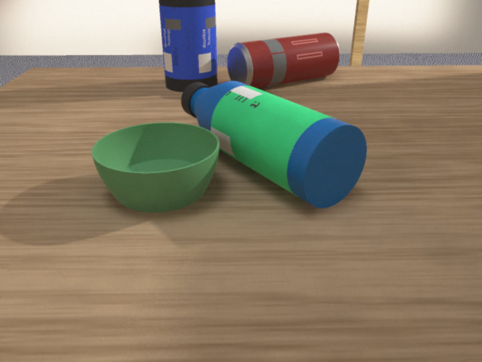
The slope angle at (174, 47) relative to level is 90 degrees.
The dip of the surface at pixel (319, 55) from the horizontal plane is 76 degrees.
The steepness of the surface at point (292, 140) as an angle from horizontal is 51 degrees.
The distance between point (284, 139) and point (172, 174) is 0.071 metres.
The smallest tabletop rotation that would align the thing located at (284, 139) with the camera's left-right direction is 54 degrees.
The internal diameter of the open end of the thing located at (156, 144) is 0.079 metres.
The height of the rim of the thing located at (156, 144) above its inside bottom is 0.026 metres.
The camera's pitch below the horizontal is 28 degrees.
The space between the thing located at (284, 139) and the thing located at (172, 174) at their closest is 0.011 metres.
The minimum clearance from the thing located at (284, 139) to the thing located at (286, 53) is 0.096 metres.
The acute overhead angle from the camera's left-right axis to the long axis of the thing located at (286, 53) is 31 degrees.
